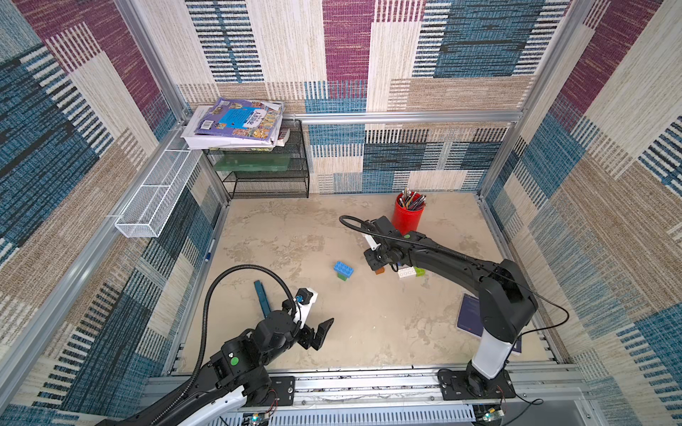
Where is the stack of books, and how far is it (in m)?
(228, 124), 0.806 m
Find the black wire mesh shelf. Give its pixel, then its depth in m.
(280, 170), 0.961 m
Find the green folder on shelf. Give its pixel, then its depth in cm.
(221, 162), 100.4 cm
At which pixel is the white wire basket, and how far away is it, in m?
(147, 212), 0.720 m
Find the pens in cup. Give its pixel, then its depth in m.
(412, 200), 1.039 m
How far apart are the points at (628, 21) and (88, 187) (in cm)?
128.4
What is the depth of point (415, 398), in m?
0.747
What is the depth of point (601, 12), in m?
0.687
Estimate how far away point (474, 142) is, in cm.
107.6
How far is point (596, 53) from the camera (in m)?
0.699
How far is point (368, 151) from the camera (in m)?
1.098
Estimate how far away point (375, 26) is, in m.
0.753
